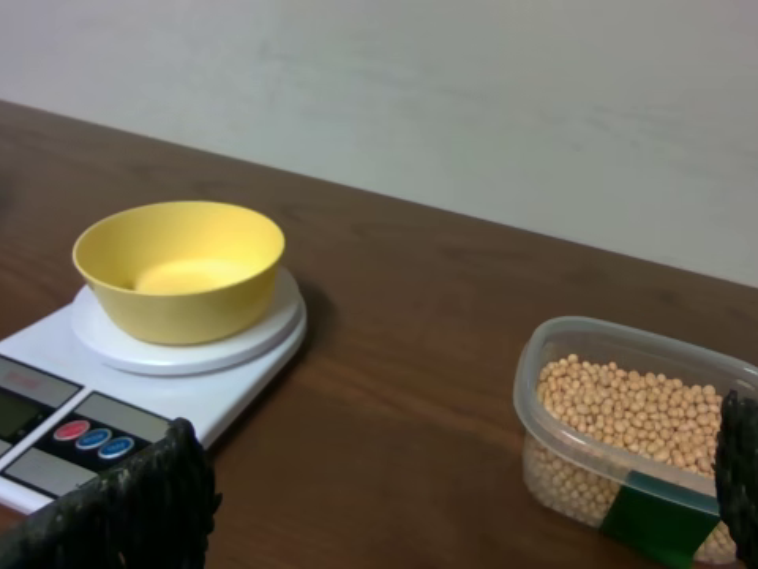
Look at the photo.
gap between jaw tips and the green label?

Around 7.4 inches

Give me the fingertip distance to the pale yellow bowl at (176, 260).

Around 13.1 inches

How far must I translate sideways so my jaws align with the white scale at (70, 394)?

Left: 8.3 inches

How far is the white scale beyond where the jaws currently end, along the gripper axis?

Around 6.2 inches

